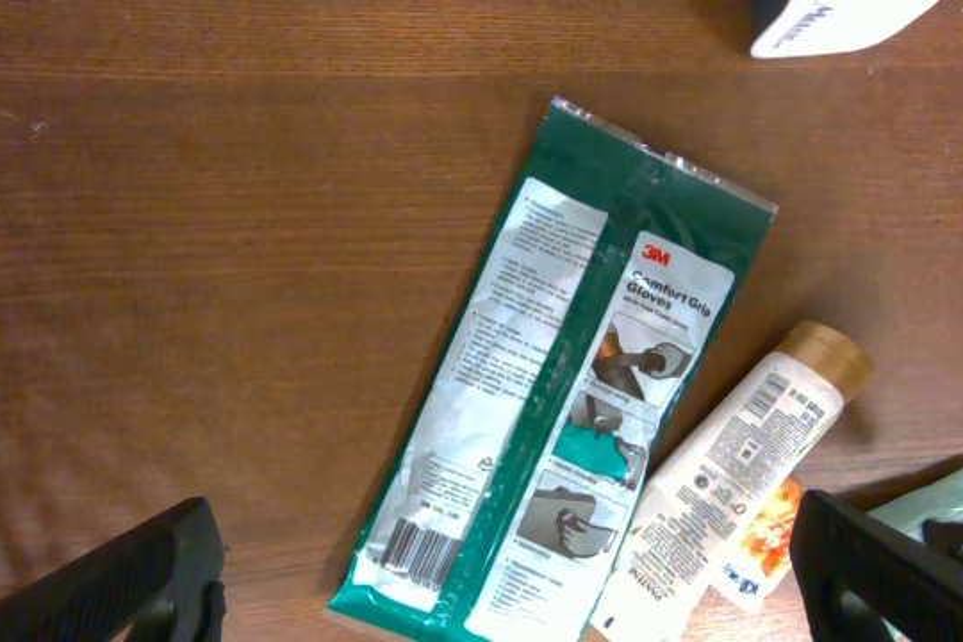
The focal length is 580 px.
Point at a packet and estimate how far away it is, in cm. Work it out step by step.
Pixel: (628, 234)
Edges: (444, 353), (650, 449)
Span in pixels = sqrt((650 - 444)^2 + (449 - 353)^2) = 227 px
Real span ≈ 12.3 cm
Depth = focal length * real span / span in pixels = 580 * 12.3 / 227 = 31.4 cm
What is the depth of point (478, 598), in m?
0.316
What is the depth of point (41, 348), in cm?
29.3
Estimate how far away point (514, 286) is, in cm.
31.5
